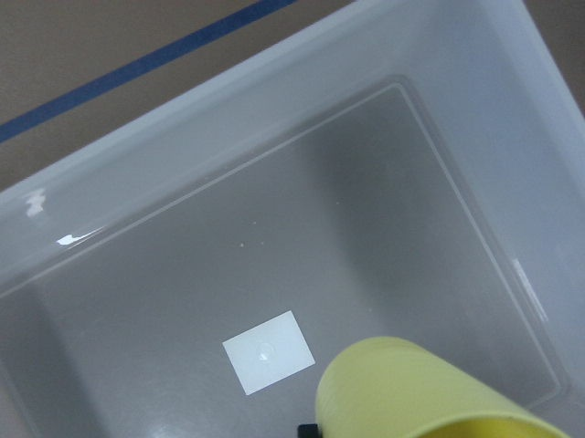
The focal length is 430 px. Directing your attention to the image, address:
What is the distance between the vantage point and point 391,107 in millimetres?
253

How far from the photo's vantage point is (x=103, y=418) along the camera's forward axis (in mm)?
254

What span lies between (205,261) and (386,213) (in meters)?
0.111

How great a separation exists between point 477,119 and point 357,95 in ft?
0.239

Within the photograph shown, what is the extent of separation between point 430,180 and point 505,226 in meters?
0.053

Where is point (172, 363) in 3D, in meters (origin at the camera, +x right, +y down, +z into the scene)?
(-0.072, 0.085, 0.253)

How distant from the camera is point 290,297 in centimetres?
25.3

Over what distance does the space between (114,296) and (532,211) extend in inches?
10.01

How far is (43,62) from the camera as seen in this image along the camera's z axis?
25.5 cm

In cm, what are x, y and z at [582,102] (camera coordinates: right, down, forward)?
(17.3, -7.1, 25.3)

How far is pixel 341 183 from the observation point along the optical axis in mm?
253

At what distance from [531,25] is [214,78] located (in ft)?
0.631

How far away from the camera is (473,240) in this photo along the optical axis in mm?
252

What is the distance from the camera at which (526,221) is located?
0.253 meters

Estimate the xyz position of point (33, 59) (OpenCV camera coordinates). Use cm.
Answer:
(-15.7, -9.8, 25.5)

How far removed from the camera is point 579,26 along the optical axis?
253 millimetres

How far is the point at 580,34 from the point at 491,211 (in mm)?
120

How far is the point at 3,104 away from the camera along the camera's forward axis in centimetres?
25.5
